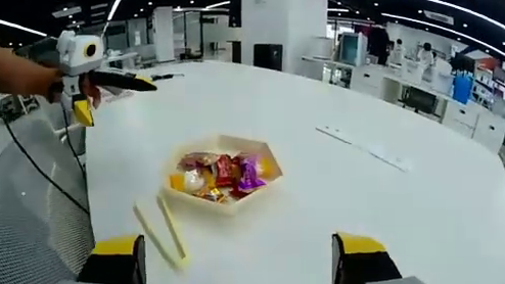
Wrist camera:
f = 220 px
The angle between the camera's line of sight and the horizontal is 28 degrees.
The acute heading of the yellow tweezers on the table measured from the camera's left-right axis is 48 degrees.
